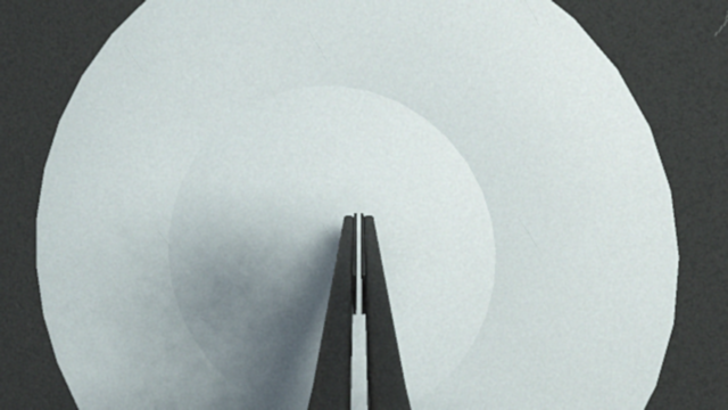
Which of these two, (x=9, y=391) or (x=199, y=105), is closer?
(x=199, y=105)

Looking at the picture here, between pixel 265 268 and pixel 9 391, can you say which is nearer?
pixel 265 268

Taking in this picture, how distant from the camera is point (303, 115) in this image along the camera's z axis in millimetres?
121

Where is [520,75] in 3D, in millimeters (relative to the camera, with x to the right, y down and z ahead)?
(50, -41, 101)

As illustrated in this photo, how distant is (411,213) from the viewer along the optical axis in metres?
0.12

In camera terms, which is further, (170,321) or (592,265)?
(170,321)

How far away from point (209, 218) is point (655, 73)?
0.17 metres

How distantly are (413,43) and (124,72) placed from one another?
108 mm

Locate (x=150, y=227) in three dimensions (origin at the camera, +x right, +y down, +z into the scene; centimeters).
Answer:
(-8.7, 0.9, 12.9)

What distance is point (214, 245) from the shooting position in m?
0.13

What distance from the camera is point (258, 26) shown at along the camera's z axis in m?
0.12

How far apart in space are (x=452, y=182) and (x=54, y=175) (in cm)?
15.3

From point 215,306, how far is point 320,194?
63 millimetres

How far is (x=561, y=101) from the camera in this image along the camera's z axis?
0.10m

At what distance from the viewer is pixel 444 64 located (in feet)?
0.35

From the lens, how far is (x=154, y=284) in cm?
12.9

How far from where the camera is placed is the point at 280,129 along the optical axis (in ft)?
0.40
